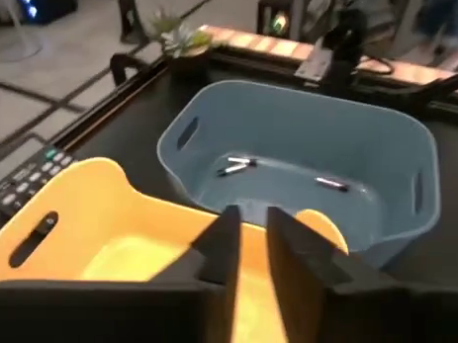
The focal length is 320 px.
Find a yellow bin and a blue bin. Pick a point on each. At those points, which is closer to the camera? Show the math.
Yellow bin: pixel (100, 250), depth ≈ 38.5 cm
Blue bin: pixel (312, 135), depth ≈ 45.2 cm
Compare the depths: 38.5 < 45.2
Closer: yellow bin
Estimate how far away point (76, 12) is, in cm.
331.1
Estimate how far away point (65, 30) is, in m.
3.004
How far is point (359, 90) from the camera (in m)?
0.609
